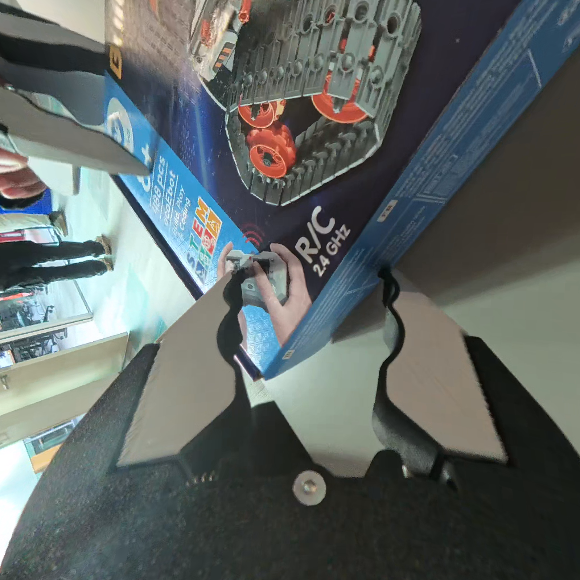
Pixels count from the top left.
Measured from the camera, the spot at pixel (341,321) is 168 mm away.
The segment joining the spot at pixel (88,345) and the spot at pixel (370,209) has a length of 3311 mm.
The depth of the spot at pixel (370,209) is 94 mm.
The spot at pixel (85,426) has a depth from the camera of 69 mm.
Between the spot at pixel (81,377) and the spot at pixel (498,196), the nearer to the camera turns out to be the spot at pixel (498,196).
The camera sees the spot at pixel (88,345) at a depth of 2796 mm.
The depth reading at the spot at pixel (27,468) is 3157 mm.
